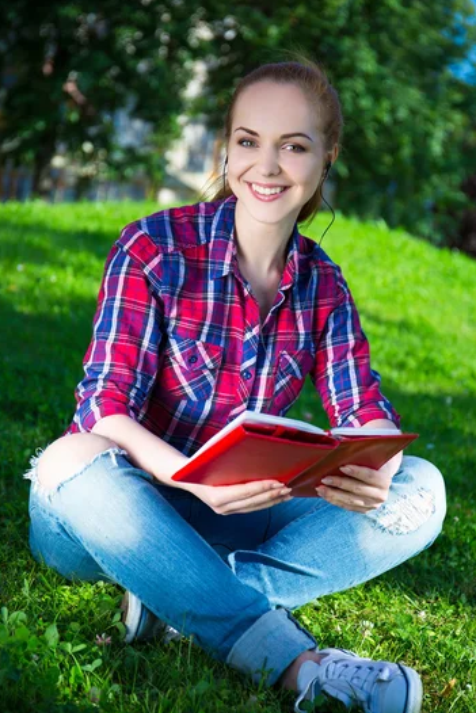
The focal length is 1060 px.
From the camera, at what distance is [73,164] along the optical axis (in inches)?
883

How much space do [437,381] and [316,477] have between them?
5.01m

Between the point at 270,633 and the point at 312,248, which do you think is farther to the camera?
the point at 312,248

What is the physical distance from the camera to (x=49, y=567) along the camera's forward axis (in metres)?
2.96

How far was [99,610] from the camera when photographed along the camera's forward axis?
276cm

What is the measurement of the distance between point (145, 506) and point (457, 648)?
3.20ft

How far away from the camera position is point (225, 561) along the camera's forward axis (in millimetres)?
2754

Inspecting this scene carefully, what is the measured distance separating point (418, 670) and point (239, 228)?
1320mm

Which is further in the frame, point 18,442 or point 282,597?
point 18,442

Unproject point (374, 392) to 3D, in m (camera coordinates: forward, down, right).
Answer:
(3.09, 0.10, 0.40)

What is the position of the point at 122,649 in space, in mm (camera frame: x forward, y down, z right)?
(2588, 715, -280)

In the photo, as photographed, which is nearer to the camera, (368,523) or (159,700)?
(159,700)

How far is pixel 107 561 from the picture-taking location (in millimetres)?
2524

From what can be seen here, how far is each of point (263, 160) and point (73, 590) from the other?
129cm

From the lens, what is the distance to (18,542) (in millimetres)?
3218

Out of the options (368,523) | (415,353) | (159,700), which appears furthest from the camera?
(415,353)

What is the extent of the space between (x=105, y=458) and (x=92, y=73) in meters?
17.8

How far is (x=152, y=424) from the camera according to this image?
2997 millimetres

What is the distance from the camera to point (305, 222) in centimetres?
346

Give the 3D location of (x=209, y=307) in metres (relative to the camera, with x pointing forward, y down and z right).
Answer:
(2.99, -0.14, -0.08)

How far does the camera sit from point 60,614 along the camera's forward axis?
2723 mm

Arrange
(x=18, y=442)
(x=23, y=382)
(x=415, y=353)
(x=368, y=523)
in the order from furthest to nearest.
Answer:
(x=415, y=353), (x=23, y=382), (x=18, y=442), (x=368, y=523)

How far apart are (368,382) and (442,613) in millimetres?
718
